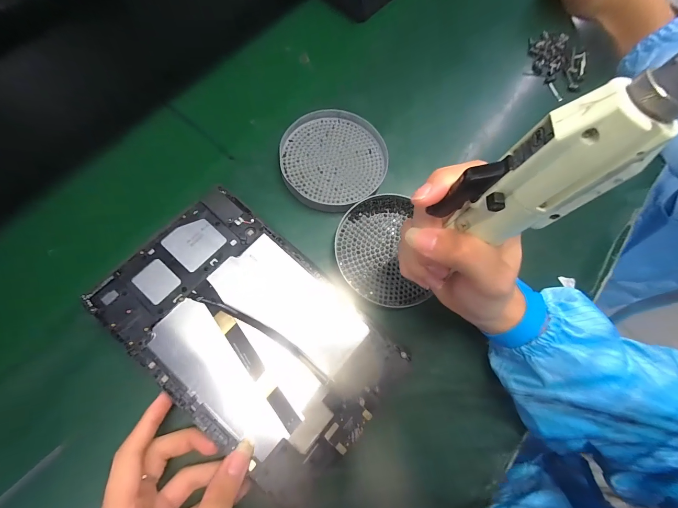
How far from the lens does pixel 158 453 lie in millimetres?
229

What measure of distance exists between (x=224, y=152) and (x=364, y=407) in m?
0.300

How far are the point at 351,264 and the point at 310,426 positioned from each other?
144mm

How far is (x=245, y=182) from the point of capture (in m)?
0.313

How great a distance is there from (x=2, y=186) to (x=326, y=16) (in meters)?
0.793

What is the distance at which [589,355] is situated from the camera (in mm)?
224

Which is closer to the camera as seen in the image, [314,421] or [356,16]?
[314,421]

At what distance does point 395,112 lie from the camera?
36.9 cm

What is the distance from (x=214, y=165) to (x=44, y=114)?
22.68 inches

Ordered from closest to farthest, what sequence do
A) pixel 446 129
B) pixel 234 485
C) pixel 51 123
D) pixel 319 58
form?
pixel 234 485 < pixel 446 129 < pixel 319 58 < pixel 51 123

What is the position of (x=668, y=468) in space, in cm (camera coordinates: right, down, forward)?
(25.1, 16.4, 22.7)

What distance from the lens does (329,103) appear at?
0.372m

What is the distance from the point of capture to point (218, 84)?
1.200ft

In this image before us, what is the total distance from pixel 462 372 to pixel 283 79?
0.395 m

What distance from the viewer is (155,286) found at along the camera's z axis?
256mm

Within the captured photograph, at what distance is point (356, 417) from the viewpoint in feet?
0.790

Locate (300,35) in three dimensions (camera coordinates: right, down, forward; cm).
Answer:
(-5.2, -29.0, 39.6)

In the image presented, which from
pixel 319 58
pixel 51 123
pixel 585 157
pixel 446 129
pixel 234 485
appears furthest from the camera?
pixel 51 123

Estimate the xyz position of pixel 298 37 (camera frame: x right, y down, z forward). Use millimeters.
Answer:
(-53, -286, 395)

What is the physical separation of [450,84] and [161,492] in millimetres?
507

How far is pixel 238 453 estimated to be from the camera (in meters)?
0.221

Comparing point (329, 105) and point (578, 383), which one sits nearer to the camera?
point (578, 383)
